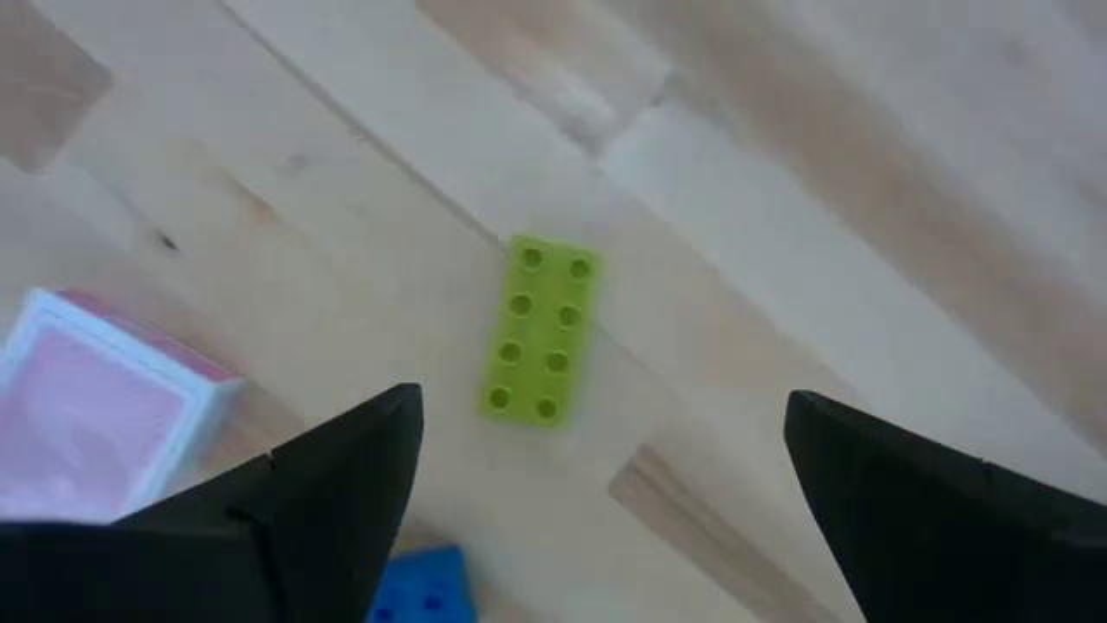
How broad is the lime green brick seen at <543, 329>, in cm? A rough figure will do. approx. 3 cm
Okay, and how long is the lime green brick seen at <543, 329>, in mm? approx. 65 mm
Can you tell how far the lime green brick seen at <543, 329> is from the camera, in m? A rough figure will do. approx. 0.20 m
